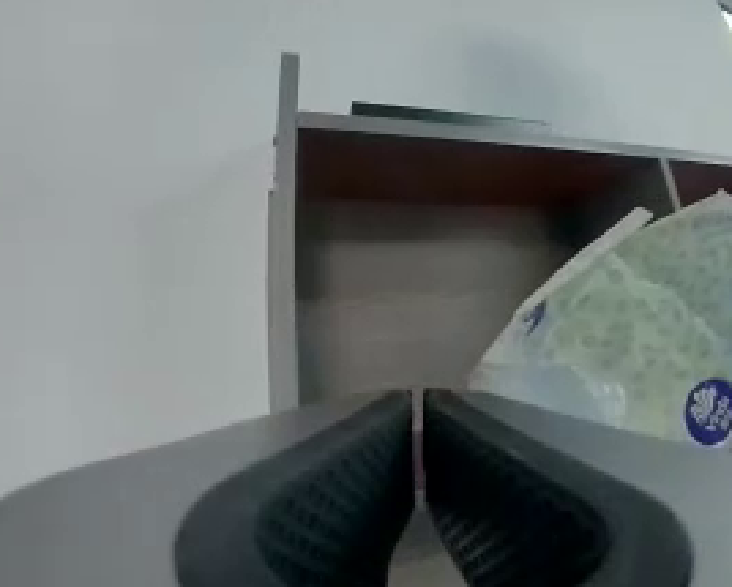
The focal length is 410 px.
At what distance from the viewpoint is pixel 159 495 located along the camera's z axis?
67 mm

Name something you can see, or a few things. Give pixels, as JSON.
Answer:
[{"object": "shelf", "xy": [364, 252]}, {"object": "pack", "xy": [637, 331]}]

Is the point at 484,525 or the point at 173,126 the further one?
the point at 173,126

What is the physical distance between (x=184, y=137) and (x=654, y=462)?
1.334 feet

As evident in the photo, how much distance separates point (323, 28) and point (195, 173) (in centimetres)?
21.3

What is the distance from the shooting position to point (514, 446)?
82mm

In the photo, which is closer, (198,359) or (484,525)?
(484,525)

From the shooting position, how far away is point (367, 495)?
9.7 cm

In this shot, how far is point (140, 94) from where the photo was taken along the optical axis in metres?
0.35

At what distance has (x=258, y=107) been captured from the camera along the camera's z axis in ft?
1.22

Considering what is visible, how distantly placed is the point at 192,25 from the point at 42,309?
313 mm

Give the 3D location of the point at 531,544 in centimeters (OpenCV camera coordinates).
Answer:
(3.1, 5.2, 7.7)

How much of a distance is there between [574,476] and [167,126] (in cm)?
40.8

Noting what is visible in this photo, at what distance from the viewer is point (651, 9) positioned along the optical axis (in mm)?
525

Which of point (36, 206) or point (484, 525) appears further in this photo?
point (36, 206)

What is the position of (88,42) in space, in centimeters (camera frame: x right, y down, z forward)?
(-30.2, -24.3, 34.4)

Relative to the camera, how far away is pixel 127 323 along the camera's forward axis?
1.114 feet

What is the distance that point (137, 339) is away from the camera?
34.0 centimetres
